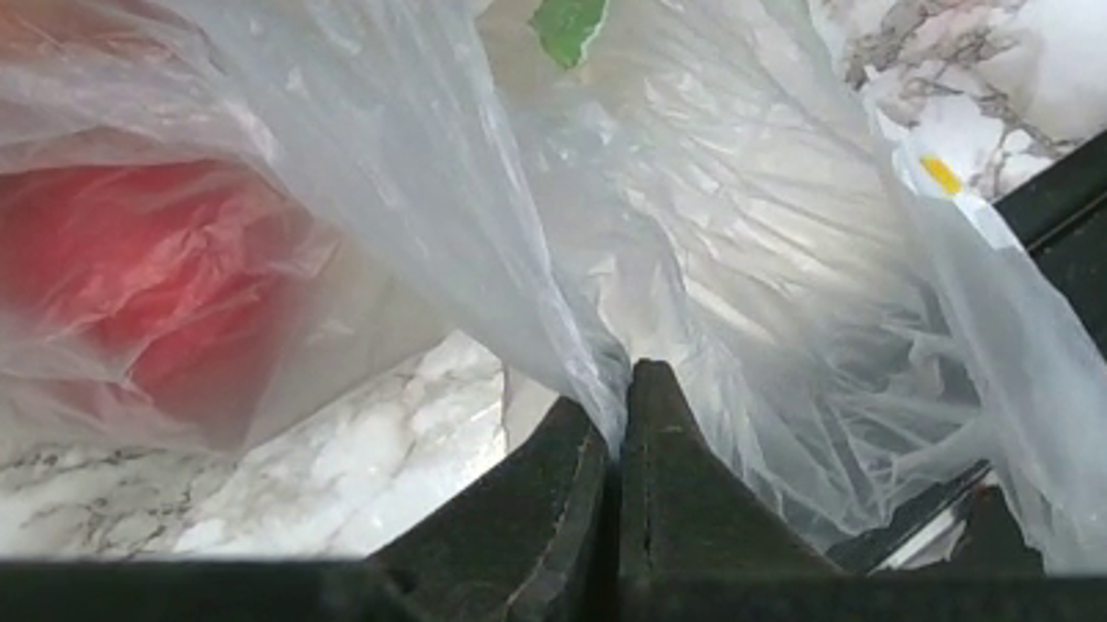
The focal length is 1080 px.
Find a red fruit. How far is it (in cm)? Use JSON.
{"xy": [161, 265], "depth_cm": 28.6}
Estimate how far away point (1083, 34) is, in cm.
49.5
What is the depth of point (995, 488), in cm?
43.3
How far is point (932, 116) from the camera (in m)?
0.445
